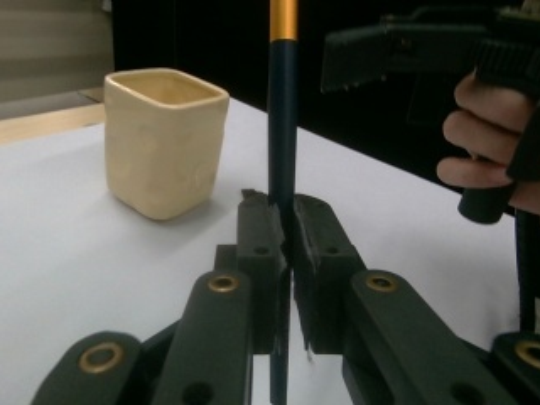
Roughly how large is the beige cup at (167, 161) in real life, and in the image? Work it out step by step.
Real size ≈ 13.8 cm
Endpoints: (167, 70), (167, 218)
Size in pixels = 218 - 70 = 148 px
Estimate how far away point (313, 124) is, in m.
0.968
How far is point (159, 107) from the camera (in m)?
0.266
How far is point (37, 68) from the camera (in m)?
1.435
